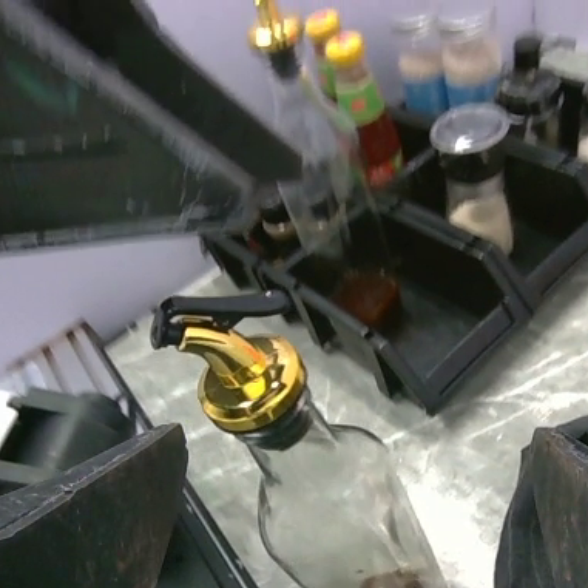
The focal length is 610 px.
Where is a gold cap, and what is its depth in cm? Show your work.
Pixel: (277, 31)
Opposite edges: (253, 27), (300, 27)
Size in the image = 300 - 253 = 47 px
True size ≈ 2.9 cm
Depth = focal length * true size / size in the image = 610 * 2.9 / 47 = 37.6 cm
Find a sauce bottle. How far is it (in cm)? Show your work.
Pixel: (358, 96)
Opposite edges: (336, 34), (390, 179)
Size in the image = sqrt((390 - 336)^2 + (179 - 34)^2) = 155 px
True size ≈ 13.2 cm
Depth = focal length * true size / size in the image = 610 * 13.2 / 155 = 51.9 cm
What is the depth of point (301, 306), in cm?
51.1
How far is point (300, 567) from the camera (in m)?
0.24
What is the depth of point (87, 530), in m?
0.10
